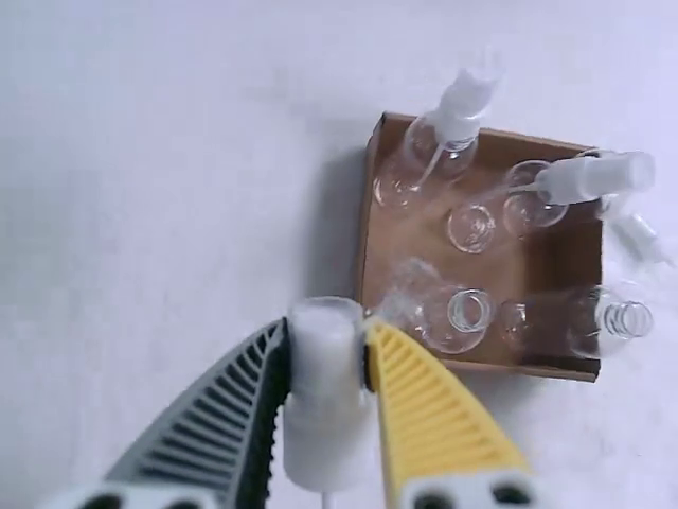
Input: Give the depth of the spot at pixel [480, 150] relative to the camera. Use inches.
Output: 14.0
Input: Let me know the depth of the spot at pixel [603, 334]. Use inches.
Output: 11.2
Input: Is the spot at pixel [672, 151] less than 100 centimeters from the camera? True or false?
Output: True
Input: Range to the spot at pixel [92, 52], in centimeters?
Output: 33.3
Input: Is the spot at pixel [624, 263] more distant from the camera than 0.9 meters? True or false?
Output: False
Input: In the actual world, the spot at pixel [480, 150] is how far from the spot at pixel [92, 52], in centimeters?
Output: 28.4
